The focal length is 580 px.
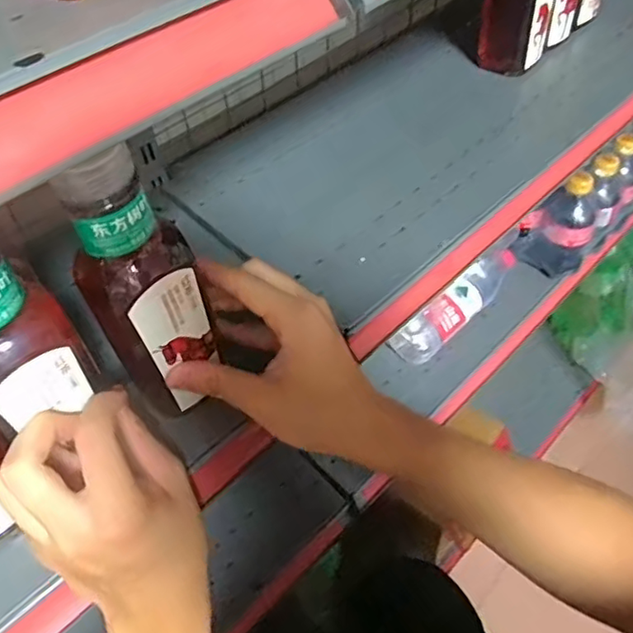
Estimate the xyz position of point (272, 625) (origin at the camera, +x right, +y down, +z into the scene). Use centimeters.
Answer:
(-5.4, 35.2, 73.7)

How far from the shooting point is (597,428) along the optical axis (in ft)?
4.192

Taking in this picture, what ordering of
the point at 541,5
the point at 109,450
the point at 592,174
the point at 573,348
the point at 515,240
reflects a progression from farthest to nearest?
1. the point at 573,348
2. the point at 515,240
3. the point at 592,174
4. the point at 541,5
5. the point at 109,450

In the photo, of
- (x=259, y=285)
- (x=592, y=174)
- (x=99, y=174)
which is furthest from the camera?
(x=592, y=174)

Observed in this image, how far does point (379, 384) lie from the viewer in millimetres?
806

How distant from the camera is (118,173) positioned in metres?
0.279

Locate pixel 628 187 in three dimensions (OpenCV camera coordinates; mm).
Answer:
(446, -190, 844)

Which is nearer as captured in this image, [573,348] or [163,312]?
[163,312]

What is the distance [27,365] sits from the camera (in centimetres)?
29.5

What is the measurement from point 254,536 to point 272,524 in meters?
0.022

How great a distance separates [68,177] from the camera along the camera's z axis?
265mm

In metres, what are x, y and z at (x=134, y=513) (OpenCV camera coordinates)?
(-0.092, 0.097, 0.307)

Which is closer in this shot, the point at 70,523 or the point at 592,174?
the point at 70,523

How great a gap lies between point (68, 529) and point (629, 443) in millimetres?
1224

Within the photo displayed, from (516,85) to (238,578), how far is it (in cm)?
59.4

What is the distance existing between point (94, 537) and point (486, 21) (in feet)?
2.050

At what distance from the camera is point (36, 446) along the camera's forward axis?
0.956 ft

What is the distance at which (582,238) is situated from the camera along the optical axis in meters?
0.815

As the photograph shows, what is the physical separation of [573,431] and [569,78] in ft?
2.853

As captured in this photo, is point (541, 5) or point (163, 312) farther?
point (541, 5)

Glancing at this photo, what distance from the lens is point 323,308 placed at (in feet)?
1.213

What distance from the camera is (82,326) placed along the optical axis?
1.324 ft

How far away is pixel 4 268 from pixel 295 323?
16.4 cm
